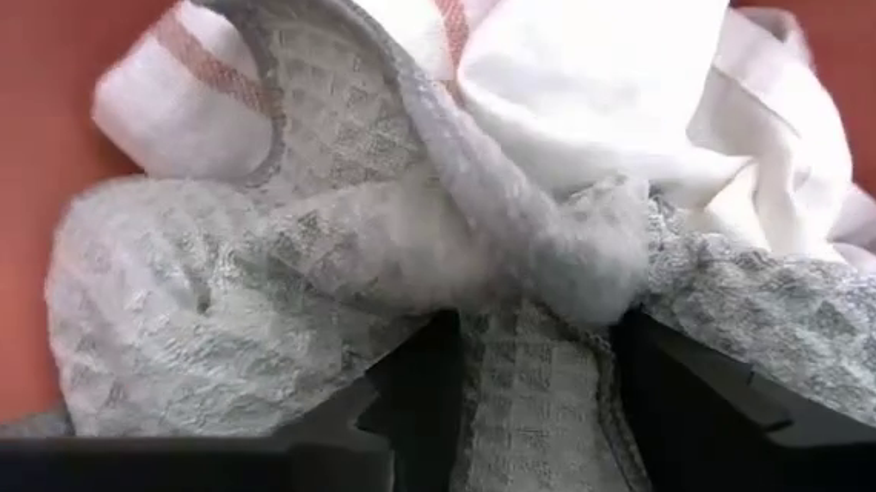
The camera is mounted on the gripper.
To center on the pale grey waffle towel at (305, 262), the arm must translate left.
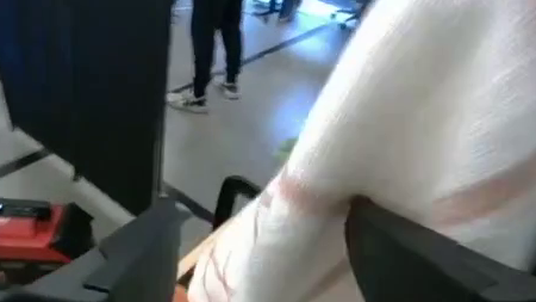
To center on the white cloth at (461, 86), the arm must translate right.
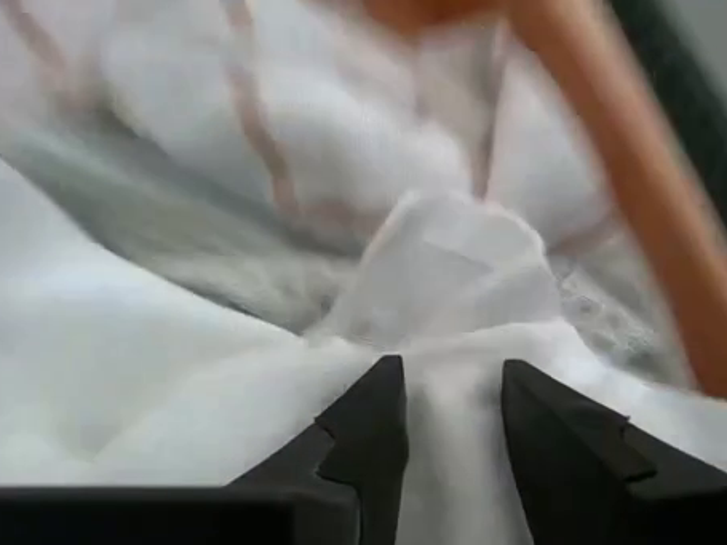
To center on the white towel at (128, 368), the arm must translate left.
